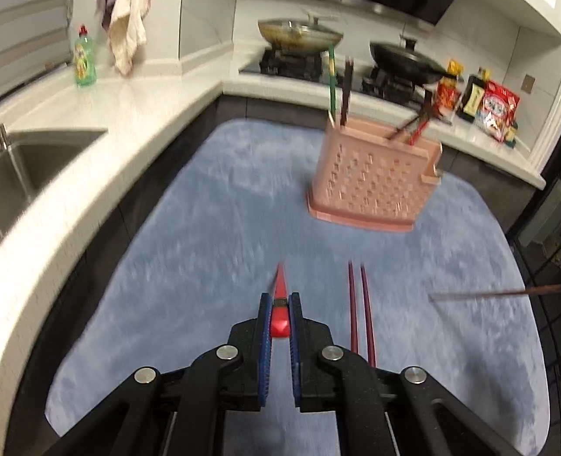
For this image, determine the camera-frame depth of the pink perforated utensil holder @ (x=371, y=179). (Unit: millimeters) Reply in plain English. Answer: Somewhere near 346 millimeters.
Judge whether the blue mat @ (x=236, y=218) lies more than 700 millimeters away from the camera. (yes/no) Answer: no
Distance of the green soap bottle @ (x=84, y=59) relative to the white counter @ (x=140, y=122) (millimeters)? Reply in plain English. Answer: Approximately 527 millimeters.
